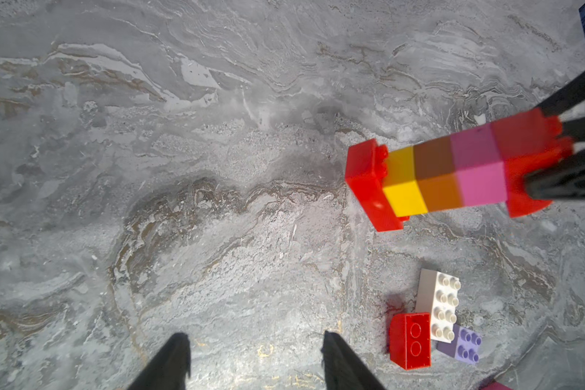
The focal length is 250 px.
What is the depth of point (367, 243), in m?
0.255
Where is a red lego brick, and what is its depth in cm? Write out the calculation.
Pixel: (410, 326)
Edges: (390, 341), (430, 341)
Size in the image = 430 − 390 = 40 px
Actual size ≈ 3.9 cm
Distance from the camera = focal length × actual size / size in the image = 250 × 3.9 / 40 = 24.4 cm
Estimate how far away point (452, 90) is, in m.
0.304
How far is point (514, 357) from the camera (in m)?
0.308
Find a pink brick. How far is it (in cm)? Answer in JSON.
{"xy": [481, 181], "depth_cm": 14.9}
